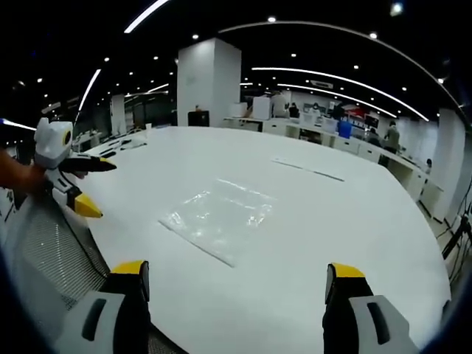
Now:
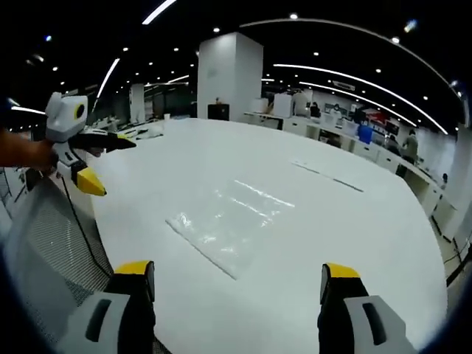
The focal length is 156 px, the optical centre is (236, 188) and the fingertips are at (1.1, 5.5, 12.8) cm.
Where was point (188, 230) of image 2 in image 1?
[181, 227]
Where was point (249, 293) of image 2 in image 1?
[248, 280]
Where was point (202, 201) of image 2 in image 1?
[190, 200]
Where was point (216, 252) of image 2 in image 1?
[210, 244]
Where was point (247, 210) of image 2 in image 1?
[235, 206]
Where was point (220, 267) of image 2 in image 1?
[217, 257]
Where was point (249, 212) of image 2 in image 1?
[238, 208]
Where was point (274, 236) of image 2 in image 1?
[264, 227]
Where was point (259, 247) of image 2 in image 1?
[251, 238]
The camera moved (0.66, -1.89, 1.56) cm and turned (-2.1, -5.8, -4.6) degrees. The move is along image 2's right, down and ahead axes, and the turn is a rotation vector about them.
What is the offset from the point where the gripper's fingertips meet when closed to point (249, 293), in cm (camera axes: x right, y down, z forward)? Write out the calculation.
Same point in image 1: (248, 280)
Lens distortion: too large to triangulate
Depth ≈ 16.5 cm
Right of the camera ≈ 1.6 cm
Down from the camera ≈ 13.4 cm
Offset = (right, down, depth) − fingertips = (1.6, 13.4, 16.5) − (1.1, 5.5, 12.8) = (0.5, 7.9, 3.7) cm
Between the fingers? no
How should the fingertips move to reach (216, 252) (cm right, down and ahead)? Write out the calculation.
Same point in image 1: (210, 244)
Lens distortion: small
With the camera's turn undone = (210, 244) rotated by (2.1, 5.8, 4.6) degrees = (222, 235)
Parallax in y = 235 − 252 = -17 px
Pixels from centre = 235 − 188 = 47 px
Depth = (focal length × move down − pixels from centre × move ahead) ÷ parallax = (156 × (-1.89) − 47 × 1.56) ÷ (-17) = (-294.84 − 73.32) ÷ (-17) = -368.16 ÷ (-17) = 21.7 cm
Right of the camera ≈ -3.0 cm
Down from the camera ≈ 9.4 cm
Offset = (right, down, depth) − fingertips = (-3.0, 9.4, 21.7) − (1.1, 5.5, 12.8) = (-4.1, 3.9, 8.9) cm
Between the fingers? no
